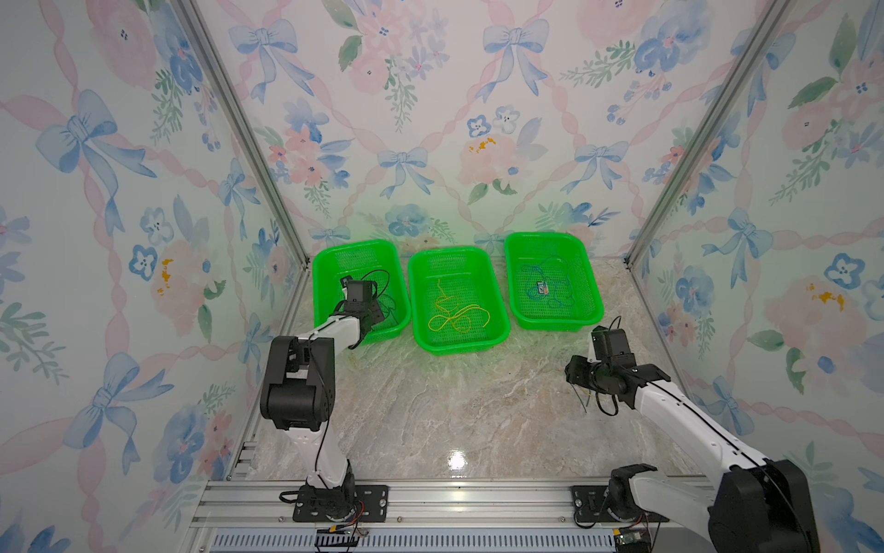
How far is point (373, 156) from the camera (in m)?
0.971
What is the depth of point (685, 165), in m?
0.959
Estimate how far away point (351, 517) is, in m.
0.736
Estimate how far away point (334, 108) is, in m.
0.876
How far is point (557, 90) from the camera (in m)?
0.845
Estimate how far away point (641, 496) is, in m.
0.633
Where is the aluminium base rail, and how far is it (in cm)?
(539, 509), 110.3 cm
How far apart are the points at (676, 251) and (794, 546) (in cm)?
81.7
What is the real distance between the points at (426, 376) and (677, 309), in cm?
77.6
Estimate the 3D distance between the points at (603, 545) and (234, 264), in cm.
106.8
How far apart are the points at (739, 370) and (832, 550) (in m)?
0.345
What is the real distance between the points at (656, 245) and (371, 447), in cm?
106.8
